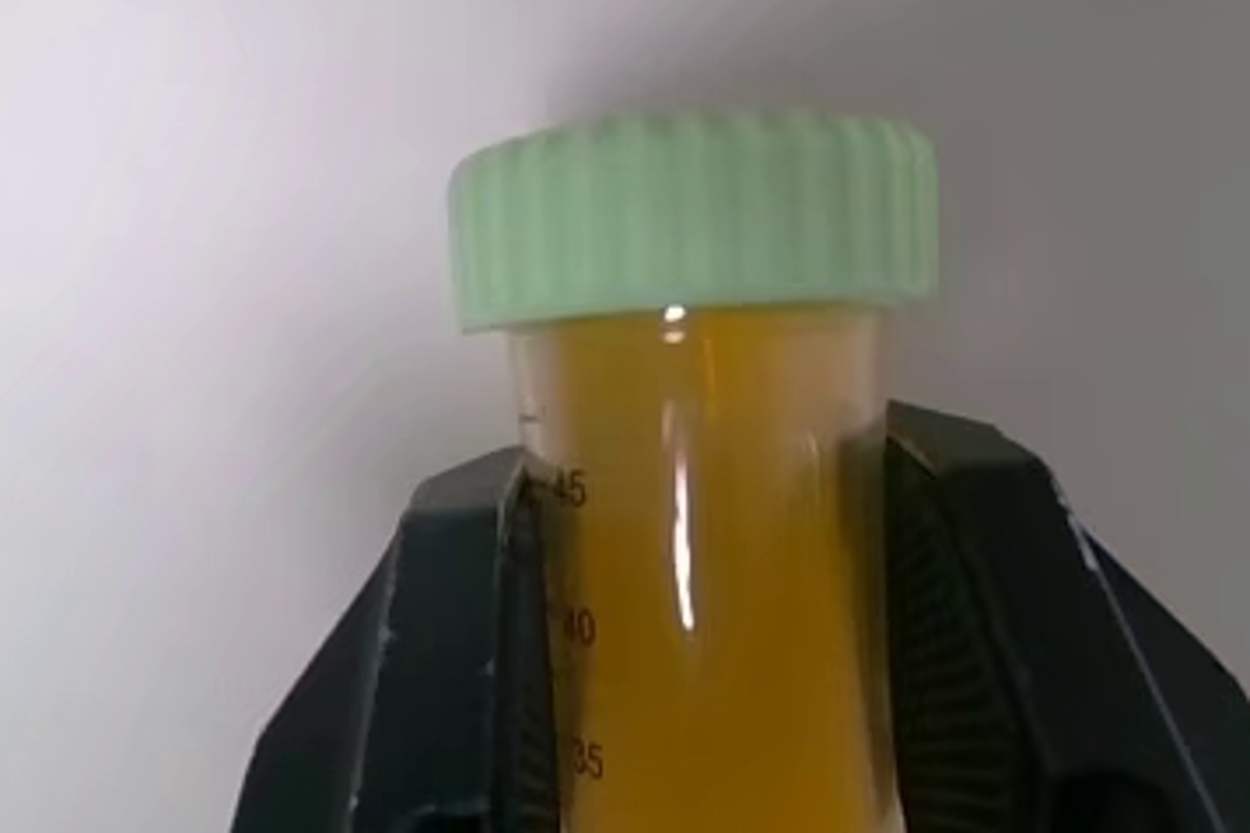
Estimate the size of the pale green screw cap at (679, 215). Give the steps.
True size: about 3.3 cm
Edges: (451, 230), (936, 199)
Size in the image = sqrt((936 - 451)^2 + (230 - 199)^2) = 486 px
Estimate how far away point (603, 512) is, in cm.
9.0
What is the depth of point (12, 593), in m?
0.118
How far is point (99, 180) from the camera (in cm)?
11.9
